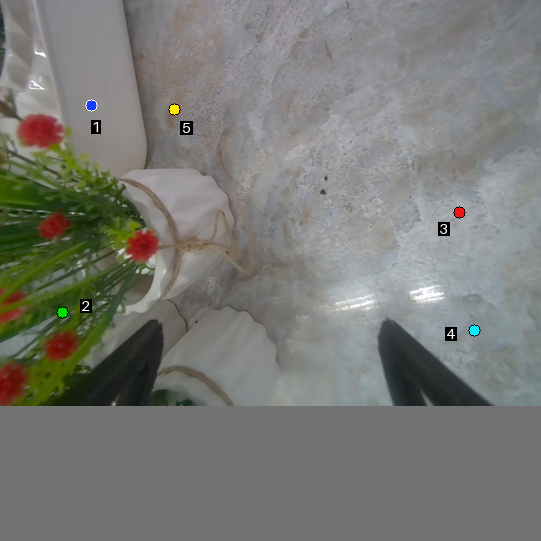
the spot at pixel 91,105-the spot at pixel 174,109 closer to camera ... the spot at pixel 91,105
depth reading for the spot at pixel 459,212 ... 15.8 centimeters
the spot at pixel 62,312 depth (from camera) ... 9.9 centimeters
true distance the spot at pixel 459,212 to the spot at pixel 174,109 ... 25.3 centimeters
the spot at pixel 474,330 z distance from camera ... 16.6 centimeters
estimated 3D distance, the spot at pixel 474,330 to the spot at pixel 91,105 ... 32.7 centimeters
